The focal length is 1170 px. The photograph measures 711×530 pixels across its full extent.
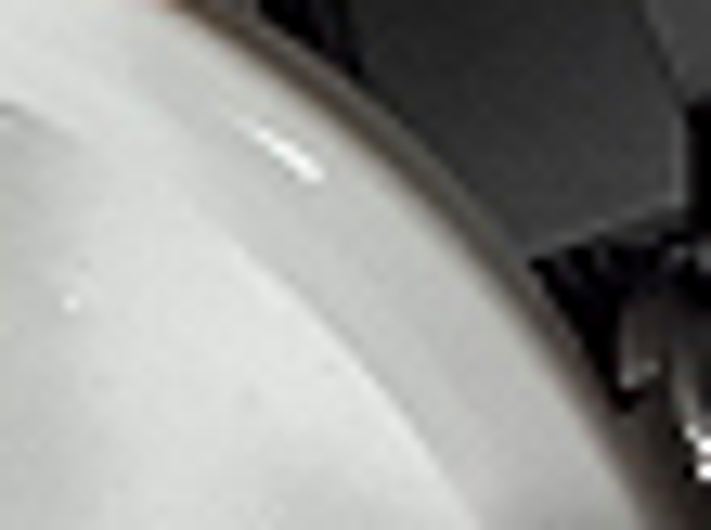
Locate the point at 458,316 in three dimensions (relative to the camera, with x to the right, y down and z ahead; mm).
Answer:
(12, 6, 133)

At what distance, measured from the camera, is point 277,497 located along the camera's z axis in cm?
16.2

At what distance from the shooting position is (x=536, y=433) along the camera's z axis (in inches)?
5.44

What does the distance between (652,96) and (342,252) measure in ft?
1.27

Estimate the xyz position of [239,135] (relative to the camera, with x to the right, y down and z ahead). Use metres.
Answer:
(-0.013, -0.015, 0.130)

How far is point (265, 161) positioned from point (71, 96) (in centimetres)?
2.4

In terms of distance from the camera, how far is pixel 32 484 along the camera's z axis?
0.17 metres

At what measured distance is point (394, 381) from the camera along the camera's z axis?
0.467 ft

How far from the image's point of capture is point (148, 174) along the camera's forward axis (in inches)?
5.57

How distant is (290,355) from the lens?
0.16 metres

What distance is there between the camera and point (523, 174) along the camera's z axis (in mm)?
543

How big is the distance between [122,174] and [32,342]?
3.0 cm

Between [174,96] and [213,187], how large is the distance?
0.01 metres

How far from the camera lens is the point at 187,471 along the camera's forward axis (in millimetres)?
163

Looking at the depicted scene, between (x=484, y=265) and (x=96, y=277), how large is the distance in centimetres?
5.5

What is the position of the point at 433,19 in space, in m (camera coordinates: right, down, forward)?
(0.038, -0.122, 0.567)

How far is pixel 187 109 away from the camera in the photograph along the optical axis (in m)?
0.13
